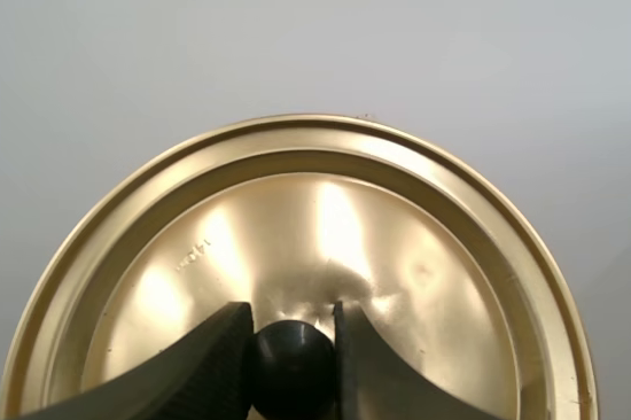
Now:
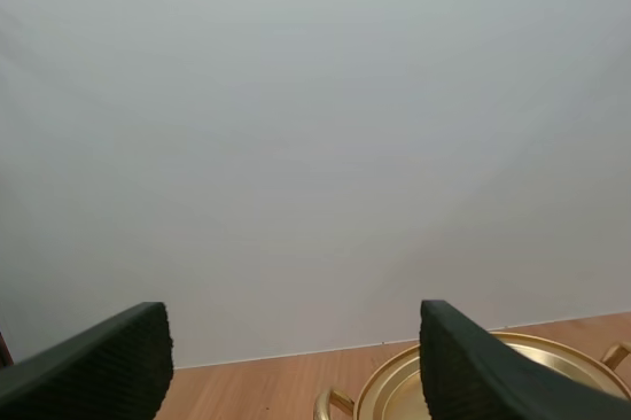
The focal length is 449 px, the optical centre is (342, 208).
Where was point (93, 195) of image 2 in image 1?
out of view
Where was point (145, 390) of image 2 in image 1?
on the gripper
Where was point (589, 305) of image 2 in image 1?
out of view
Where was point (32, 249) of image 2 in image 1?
out of view
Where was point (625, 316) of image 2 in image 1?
out of view
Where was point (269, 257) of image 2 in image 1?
out of view
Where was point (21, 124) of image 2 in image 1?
out of view
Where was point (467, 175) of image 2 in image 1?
out of view
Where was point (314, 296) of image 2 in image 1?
out of view
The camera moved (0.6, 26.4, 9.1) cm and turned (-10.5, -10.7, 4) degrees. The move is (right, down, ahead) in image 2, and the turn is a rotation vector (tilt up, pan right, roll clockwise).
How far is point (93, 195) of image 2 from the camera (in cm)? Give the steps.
In image 1: out of view, so can't triangulate
Depth by eye ~ 48.5 cm
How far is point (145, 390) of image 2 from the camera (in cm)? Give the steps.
In image 1: it moves with the camera, so can't triangulate
Depth by eye ~ 10.2 cm
